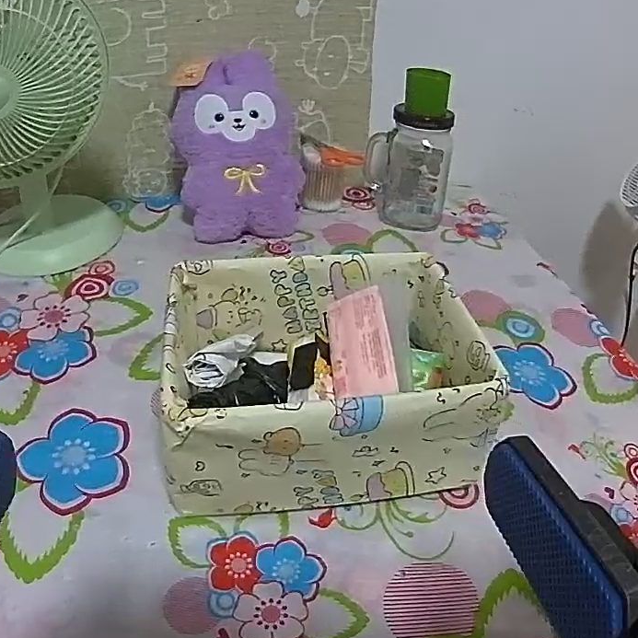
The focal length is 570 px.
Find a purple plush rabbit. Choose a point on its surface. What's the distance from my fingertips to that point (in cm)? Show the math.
Where the fingertips would meet: at (245, 417), depth ≈ 13.1 cm
Purple plush rabbit: at (232, 122), depth ≈ 60.8 cm
Forward = object depth − fingertip depth = 60.8 − 13.1 = 47.7 cm
Right of the fingertips ≈ -1.5 cm
Down from the fingertips ≈ -19.6 cm
Distance = √(forward² + right² + down²) = √(47.7² + (-1.5)² + (-19.6)²) = 51.6 cm
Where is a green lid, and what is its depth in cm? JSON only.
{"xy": [426, 89], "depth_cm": 57.8}
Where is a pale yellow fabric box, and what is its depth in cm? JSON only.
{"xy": [376, 446], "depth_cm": 29.6}
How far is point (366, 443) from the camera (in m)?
0.29
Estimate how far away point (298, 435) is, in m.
0.28
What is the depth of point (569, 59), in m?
0.70
